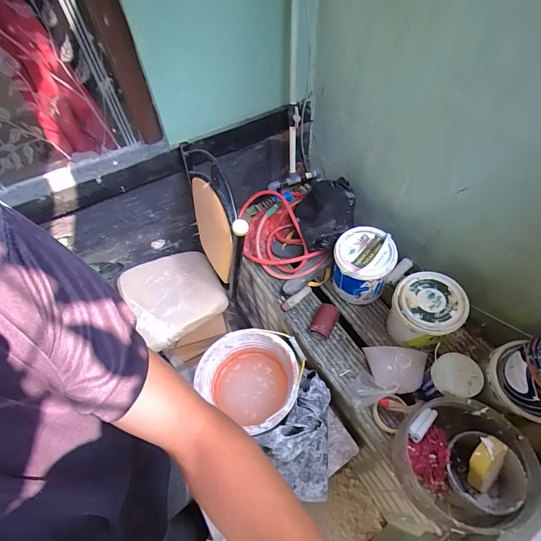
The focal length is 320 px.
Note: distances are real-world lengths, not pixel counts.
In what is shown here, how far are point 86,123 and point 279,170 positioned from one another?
687mm

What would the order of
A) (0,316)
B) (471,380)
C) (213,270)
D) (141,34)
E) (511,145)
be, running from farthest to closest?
(213,270), (141,34), (471,380), (511,145), (0,316)

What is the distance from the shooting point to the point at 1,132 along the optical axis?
0.768 metres

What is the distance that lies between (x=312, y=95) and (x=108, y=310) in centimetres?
107.3

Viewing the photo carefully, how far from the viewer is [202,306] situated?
115.2 cm

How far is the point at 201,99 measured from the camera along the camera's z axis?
1.093 m

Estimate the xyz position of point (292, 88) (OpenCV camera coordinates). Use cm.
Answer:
(6.9, -58.0, 100.7)

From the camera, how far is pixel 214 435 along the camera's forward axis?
29.8 centimetres

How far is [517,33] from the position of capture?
548mm

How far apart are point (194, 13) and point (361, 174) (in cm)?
68.8

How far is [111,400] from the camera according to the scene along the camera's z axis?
0.246 m

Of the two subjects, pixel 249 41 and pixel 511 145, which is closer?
pixel 511 145

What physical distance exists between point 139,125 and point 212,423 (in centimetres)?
88.9

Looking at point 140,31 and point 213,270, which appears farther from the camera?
point 213,270

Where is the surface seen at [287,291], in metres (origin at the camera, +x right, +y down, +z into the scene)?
(0.057, 0.072, 1.077)

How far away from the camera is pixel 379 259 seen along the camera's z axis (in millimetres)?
917

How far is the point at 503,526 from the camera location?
0.588 meters

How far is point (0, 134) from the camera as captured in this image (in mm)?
767

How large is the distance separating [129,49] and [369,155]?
30.04 inches

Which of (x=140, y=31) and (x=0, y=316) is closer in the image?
(x=0, y=316)

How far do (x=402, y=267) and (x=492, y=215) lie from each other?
0.339 m

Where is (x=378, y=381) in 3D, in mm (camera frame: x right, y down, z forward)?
(300, 311, 884)

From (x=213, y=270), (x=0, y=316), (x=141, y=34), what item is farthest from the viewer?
(x=213, y=270)
